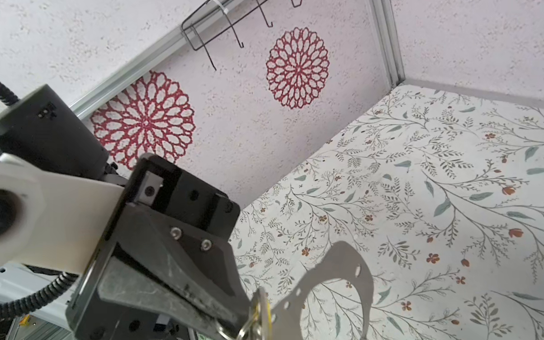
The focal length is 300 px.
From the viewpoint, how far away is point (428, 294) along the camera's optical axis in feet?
1.305

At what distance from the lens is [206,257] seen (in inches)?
6.80

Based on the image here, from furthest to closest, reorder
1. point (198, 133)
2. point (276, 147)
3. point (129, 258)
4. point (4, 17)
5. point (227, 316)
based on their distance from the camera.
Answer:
point (276, 147)
point (198, 133)
point (4, 17)
point (129, 258)
point (227, 316)

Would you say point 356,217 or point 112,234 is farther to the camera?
point 356,217

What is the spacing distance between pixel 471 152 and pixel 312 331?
15.61 inches

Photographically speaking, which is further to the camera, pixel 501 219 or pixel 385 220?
pixel 385 220

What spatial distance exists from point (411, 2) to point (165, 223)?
758 millimetres

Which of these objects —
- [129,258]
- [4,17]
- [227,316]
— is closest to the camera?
[227,316]

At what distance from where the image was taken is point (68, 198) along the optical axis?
0.465 ft

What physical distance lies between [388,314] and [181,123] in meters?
0.537

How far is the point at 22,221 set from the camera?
0.391ft

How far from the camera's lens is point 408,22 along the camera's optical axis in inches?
29.52

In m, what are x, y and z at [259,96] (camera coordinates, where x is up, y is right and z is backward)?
(0.158, -0.030, -0.738)

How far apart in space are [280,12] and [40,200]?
2.191 ft

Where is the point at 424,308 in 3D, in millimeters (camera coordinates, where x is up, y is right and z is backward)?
(-170, 199, -387)

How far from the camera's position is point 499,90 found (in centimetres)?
64.1

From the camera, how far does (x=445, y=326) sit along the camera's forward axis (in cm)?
36.1

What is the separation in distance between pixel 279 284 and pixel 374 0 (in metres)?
0.650

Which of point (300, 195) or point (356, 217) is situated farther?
point (300, 195)

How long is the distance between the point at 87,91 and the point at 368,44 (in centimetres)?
65.8

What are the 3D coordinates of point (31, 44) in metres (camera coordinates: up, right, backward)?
(0.202, -0.418, -0.537)

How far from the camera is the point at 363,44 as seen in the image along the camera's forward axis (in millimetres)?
805

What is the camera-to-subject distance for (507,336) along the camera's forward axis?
32.7cm
